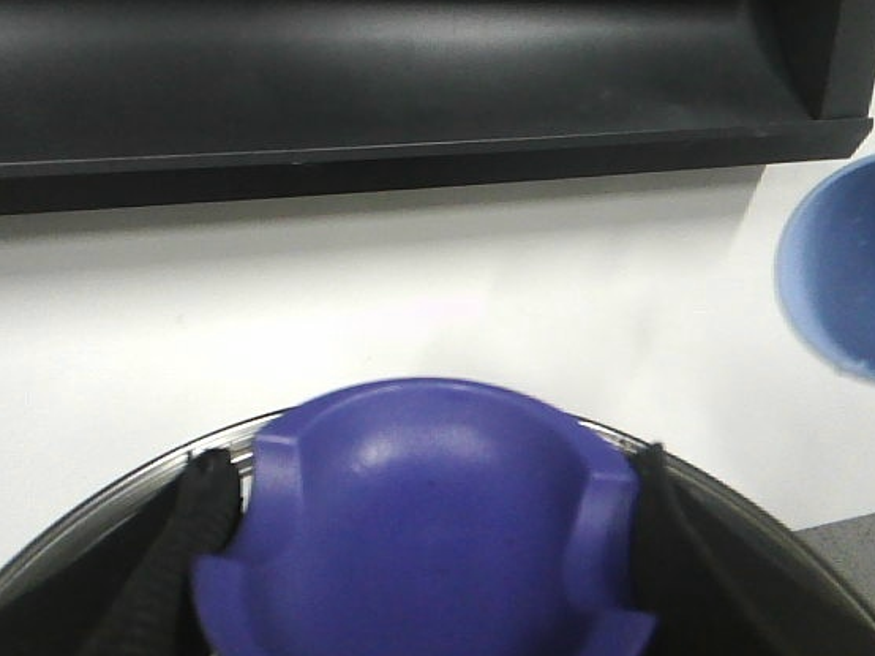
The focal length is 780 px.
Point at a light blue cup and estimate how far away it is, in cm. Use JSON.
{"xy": [855, 264], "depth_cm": 27.5}
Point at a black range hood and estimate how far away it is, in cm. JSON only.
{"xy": [106, 71], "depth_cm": 35.0}
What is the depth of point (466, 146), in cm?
37.2
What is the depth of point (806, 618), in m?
0.075
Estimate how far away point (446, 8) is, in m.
0.392
